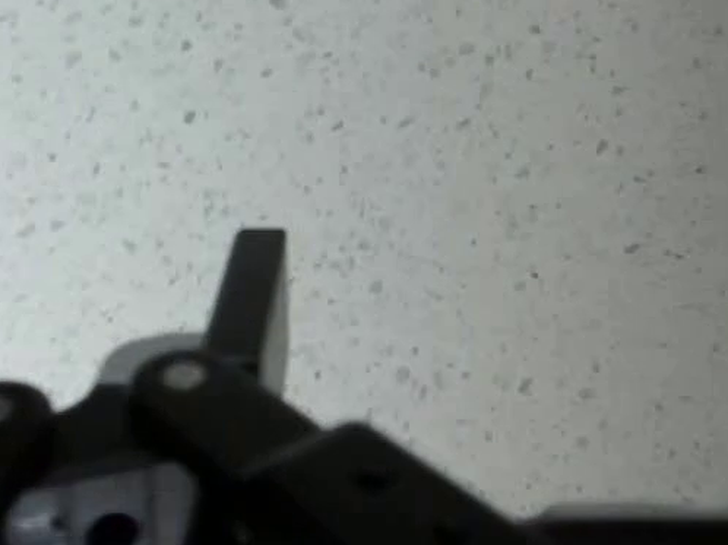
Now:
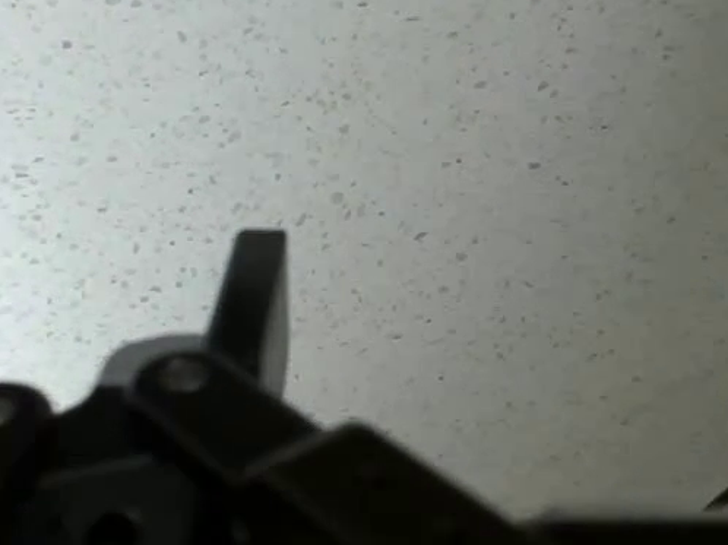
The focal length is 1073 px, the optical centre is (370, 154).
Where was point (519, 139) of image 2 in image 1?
[600, 223]
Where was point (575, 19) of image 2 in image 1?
[607, 51]
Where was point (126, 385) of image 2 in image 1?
on the gripper
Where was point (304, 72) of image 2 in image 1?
[299, 236]
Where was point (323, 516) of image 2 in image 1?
on the gripper
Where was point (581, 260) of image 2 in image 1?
out of view
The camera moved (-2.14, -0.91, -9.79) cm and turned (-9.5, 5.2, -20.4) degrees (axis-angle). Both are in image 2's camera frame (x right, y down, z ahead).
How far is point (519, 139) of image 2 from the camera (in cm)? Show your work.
Same point in image 1: (600, 223)
Lens distortion: small
With the camera's turn undone = (600, 223) rotated by (9.5, -5.2, 20.4) degrees = (495, 106)
Parallax in y = 106 - 139 = -33 px
Pixels from centre = 106 - 154 = -48 px
Depth = (focal length · move down - pixels from centre · move ahead) / parallax = (1073 · (-0.91) - (-48) · (-9.79)) / (-33) = (-976.43 - 469.92) / (-33) = -1446.35 / (-33) = 43.8 cm
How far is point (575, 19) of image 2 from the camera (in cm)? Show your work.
Same point in image 1: (607, 51)
Lens distortion: small
With the camera's turn undone = (607, 51) rotated by (9.5, -5.2, 20.4) degrees = (565, -52)
Parallax in y = -52 - 19 = -71 px
Pixels from centre = -52 - 154 = -206 px
Depth = (focal length · move down - pixels from centre · move ahead) / parallax = (1073 · (-0.91) - (-206) · (-9.79)) / (-71) = (-976.43 - 2016.74) / (-71) = -2993.17 / (-71) = 42.2 cm
